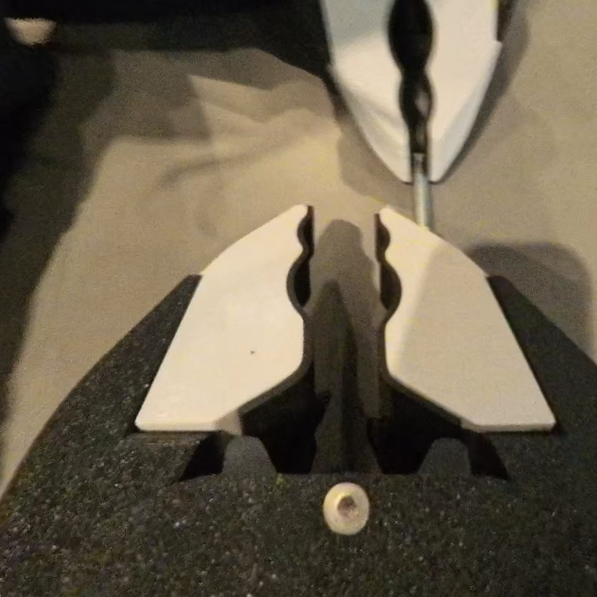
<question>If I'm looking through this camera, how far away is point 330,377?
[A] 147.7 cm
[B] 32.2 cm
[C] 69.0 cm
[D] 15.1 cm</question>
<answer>D</answer>
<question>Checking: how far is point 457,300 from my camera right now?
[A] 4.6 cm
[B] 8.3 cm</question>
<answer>B</answer>
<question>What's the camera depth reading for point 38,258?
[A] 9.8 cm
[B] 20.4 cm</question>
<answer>B</answer>
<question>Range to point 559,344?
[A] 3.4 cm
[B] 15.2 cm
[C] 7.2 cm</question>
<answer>C</answer>
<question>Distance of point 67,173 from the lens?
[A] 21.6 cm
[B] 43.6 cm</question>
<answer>A</answer>
